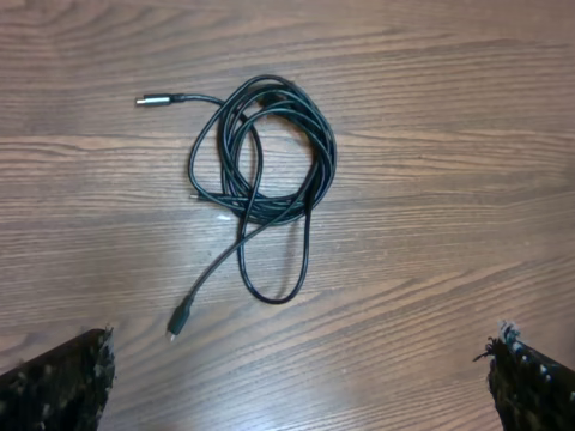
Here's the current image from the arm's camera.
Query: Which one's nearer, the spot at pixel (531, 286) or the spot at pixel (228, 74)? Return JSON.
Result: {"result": "spot at pixel (228, 74)"}
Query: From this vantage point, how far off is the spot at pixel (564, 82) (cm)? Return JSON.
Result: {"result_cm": 49.9}
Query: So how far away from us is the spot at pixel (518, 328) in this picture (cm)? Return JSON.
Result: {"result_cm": 44.8}
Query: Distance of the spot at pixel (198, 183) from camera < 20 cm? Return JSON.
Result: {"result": false}
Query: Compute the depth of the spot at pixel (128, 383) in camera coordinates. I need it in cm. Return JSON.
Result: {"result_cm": 33.8}
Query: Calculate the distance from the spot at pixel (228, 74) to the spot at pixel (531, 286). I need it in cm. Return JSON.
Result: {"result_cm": 42.6}
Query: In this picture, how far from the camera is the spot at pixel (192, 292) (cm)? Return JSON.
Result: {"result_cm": 34.8}
